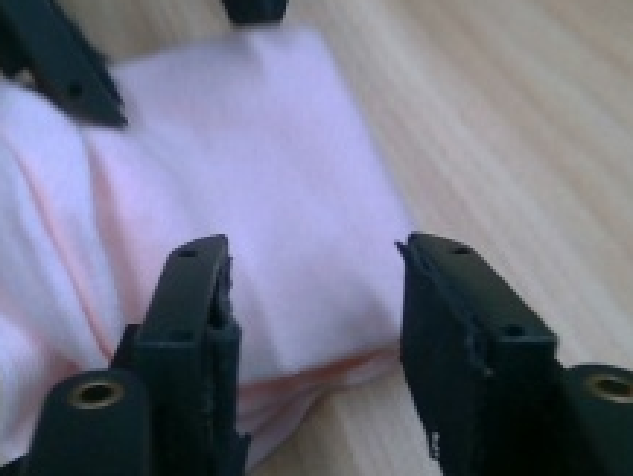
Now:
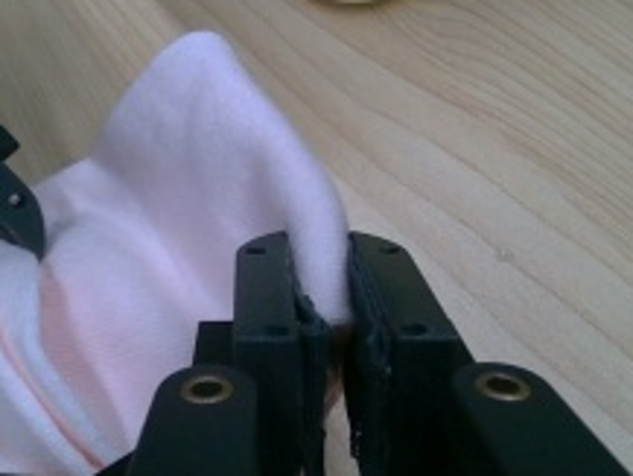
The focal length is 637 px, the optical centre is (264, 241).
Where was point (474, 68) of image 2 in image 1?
[627, 27]
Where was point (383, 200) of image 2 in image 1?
[538, 138]
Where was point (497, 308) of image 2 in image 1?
out of view
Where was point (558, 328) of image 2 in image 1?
out of view
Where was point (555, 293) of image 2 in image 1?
out of view
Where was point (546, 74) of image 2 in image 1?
out of view
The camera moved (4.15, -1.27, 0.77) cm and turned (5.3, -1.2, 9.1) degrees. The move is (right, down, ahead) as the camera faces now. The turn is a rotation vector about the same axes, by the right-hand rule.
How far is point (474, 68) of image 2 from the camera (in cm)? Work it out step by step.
Match in image 1: (627, 27)
Lens distortion: small
Without the rotation = (627, 27) rotated by (-5.3, 1.2, -9.1) degrees = (600, 34)
Shift in x = 600 - 474 = 126 px
Pixels from centre = 600 - 264 = 336 px
Depth = (focal length * move right - pixels from centre * move ahead) / shift = (637 * 4.15 - 336 * 0.77) / 126 = (2643.55 - 258.72) / 126 = 2384.83 / 126 = 18.9 cm
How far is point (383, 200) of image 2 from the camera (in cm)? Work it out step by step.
Match in image 1: (538, 138)
Lens distortion: small
Without the rotation = (538, 138) rotated by (-5.3, 1.2, -9.1) degrees = (535, 154)
Shift in x = 535 - 383 = 152 px
Pixels from centre = 535 - 264 = 271 px
Depth = (focal length * move right - pixels from centre * move ahead) / shift = (637 * 4.15 - 271 * 0.77) / 152 = (2643.55 - 208.67) / 152 = 2434.88 / 152 = 16.0 cm
